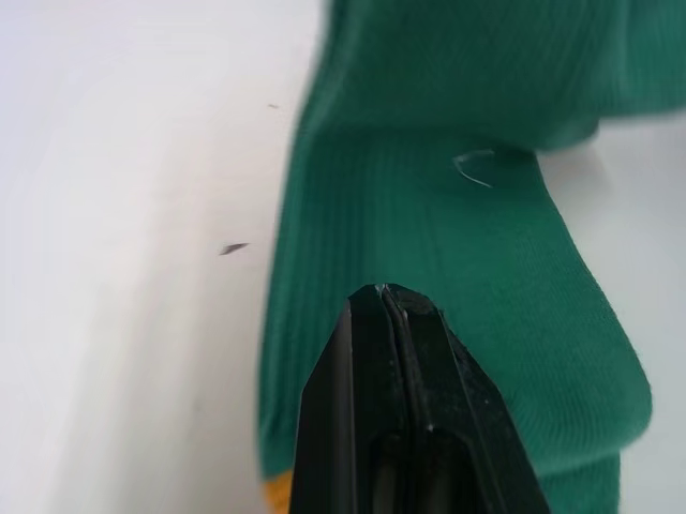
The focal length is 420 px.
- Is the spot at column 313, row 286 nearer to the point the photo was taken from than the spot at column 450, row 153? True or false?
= true
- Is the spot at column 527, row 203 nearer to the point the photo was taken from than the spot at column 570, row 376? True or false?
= false
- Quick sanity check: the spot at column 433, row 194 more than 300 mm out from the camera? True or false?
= false
